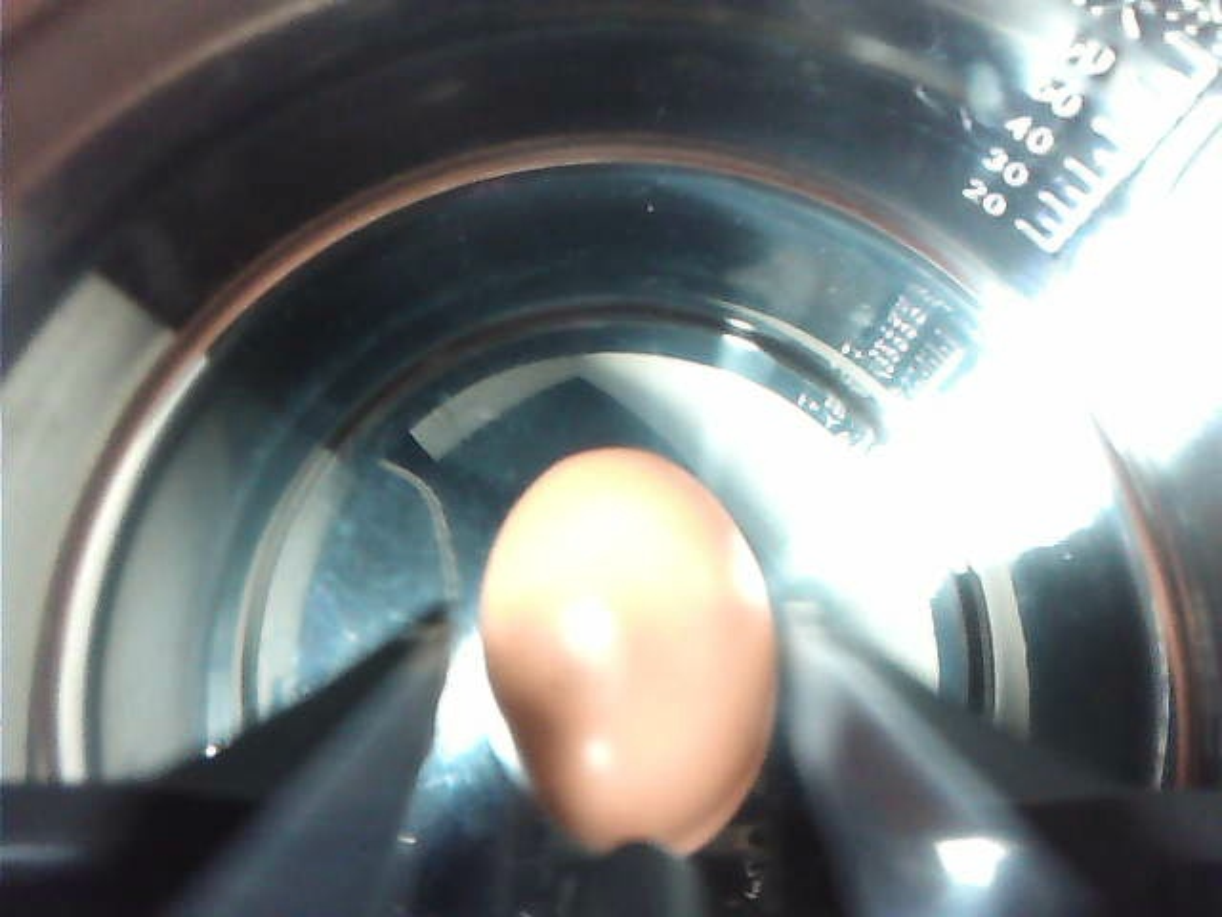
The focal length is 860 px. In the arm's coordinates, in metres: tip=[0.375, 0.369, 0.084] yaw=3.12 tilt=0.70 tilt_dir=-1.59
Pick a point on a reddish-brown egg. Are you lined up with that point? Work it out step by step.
Reddish-brown egg: at (629, 633)
Where the gripper would land if lowered straight down: (625, 622)
Error right in the picture: about 0.000 m
Error up in the picture: about -0.004 m
Picture right, in the arm's axes = (cos(yaw), sin(yaw)) = (cos(3.12), sin(3.12)) = (-1.000, 0.022)
Picture up, in the arm's axes = (-sin(yaw), cos(yaw)) = (-0.022, -1.000)
Move = error right * picture right + error up * picture up = 0.000 * (-1.000, 0.022) + (-0.004) * (-0.022, -1.000) = (0.000, 0.004) m
Goal = tip + move = (0.375, 0.369) + (0.000, 0.004) = (0.375, 0.373) m
Length of the move = sqrt(0.000^2 + 0.004^2) = 0.004 m
Lined up (within 0.02 m)? 0.004 < 0.02, so yes
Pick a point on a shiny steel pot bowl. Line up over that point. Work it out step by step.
Shiny steel pot bowl: at (917, 325)
Where the gripper would land if lowered straight down: (625, 622)
Error right in the picture: about 0.052 m
Error up in the picture: about 0.055 m
Picture right, in the arm's axes = (cos(yaw), sin(yaw)) = (cos(3.12), sin(3.12)) = (-1.000, 0.022)
Picture up, in the arm's axes = (-sin(yaw), cos(yaw)) = (-0.022, -1.000)
Move = error right * picture right + error up * picture up = 0.052 * (-1.000, 0.022) + 0.055 * (-0.022, -1.000) = (-0.053, -0.054) m
Goal = tip + move = (0.375, 0.369) + (-0.053, -0.054) = (0.322, 0.315) m
Length of the move = sqrt((-0.053)^2 + (-0.054)^2) = 0.076 m
Lined up before moving (within 0.02 m)? 0.076 >= 0.02, so no
